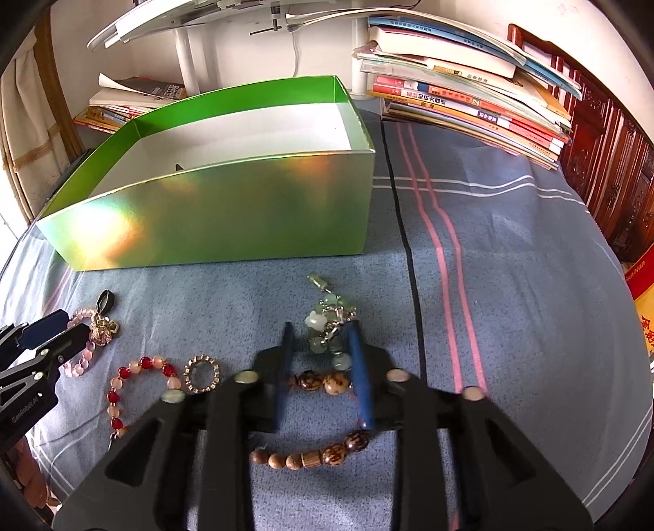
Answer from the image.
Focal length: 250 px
**how about the spot at (428, 353), is it farther than 17 centimetres from the camera
Yes or no?**
No.

**how about the spot at (391, 301), is it farther than 8 centimetres from the camera
Yes or no?**
Yes.

**how about the spot at (385, 121), is it farther than 10 centimetres from the camera
Yes or no?**
Yes.

**how about the spot at (486, 251), is it farther than 7 centimetres from the camera
Yes or no?**
Yes.

